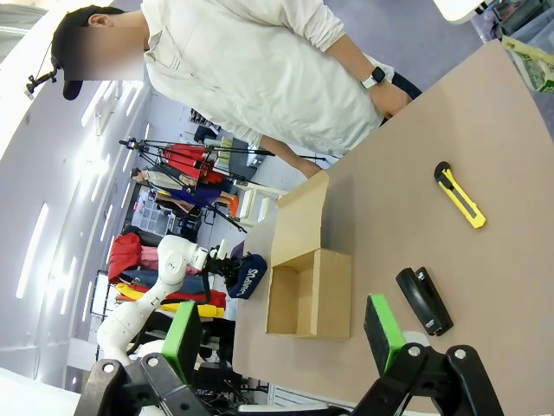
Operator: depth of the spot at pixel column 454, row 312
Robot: approx. 40.8 cm
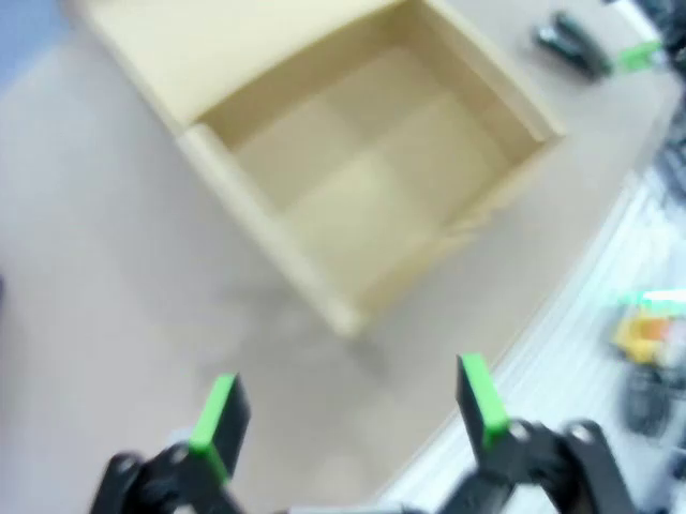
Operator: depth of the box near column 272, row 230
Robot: approx. 25.1 cm
